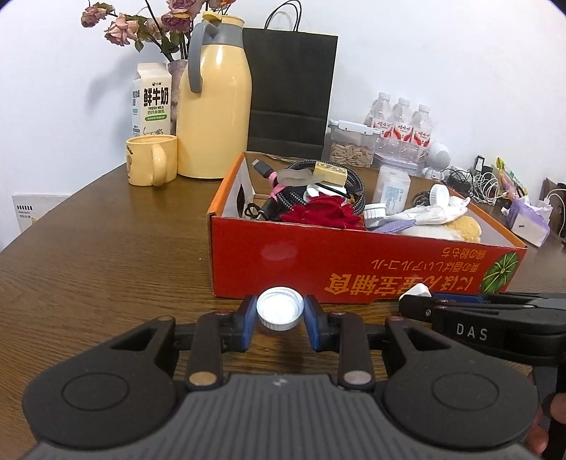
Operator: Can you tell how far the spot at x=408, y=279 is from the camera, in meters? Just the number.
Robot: 0.195
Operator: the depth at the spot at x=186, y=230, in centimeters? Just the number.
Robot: 29.0
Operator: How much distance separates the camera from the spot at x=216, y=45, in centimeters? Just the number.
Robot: 35.3
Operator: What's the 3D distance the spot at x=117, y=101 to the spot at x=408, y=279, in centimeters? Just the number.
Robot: 80.4
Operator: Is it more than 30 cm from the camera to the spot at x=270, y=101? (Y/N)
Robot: Y
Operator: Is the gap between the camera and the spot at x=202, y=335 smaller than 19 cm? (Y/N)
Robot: Y
